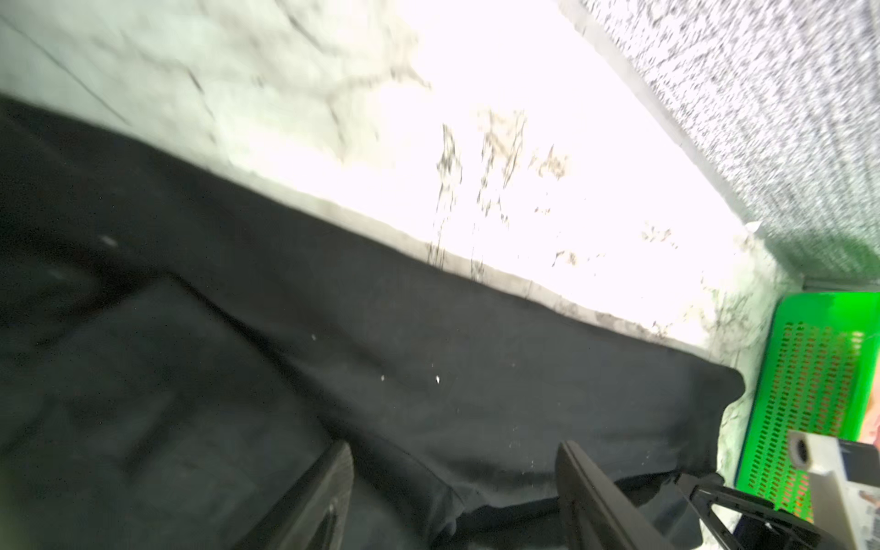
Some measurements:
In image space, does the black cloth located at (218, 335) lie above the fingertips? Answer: Yes.
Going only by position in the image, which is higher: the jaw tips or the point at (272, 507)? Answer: The jaw tips.
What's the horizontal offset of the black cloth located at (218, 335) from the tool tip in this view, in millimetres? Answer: Left: 78 mm.
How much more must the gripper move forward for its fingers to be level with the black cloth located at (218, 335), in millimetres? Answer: 22 mm.
